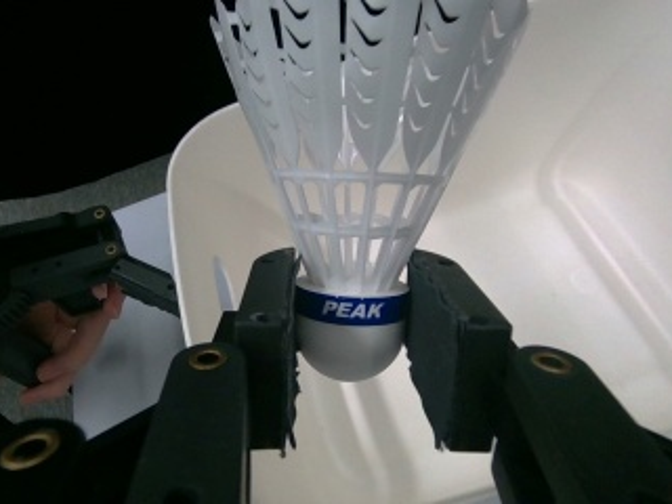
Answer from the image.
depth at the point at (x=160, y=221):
35.6 cm
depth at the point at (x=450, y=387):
7.3 cm
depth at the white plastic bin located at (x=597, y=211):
31.2 cm
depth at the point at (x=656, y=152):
27.2 cm
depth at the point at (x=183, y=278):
16.9 cm
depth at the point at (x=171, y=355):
30.1 cm
